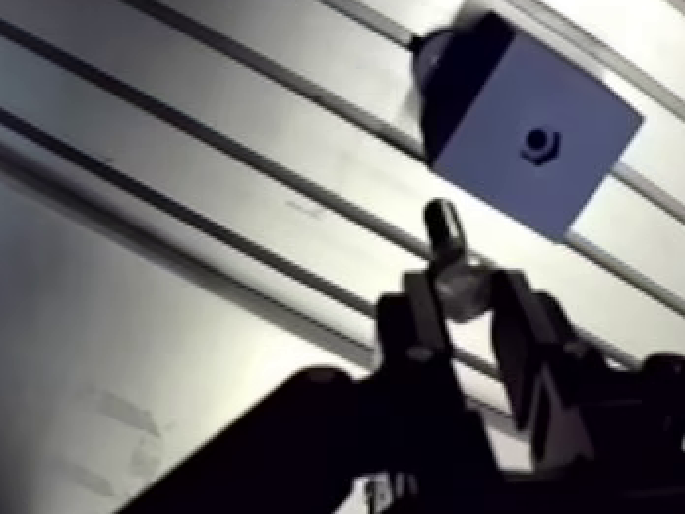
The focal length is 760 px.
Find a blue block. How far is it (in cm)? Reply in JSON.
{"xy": [524, 125], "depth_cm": 32.9}
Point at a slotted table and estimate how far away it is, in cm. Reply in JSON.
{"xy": [91, 64], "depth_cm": 39.8}
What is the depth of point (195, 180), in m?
0.424
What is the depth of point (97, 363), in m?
0.465
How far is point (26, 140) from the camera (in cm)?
42.1
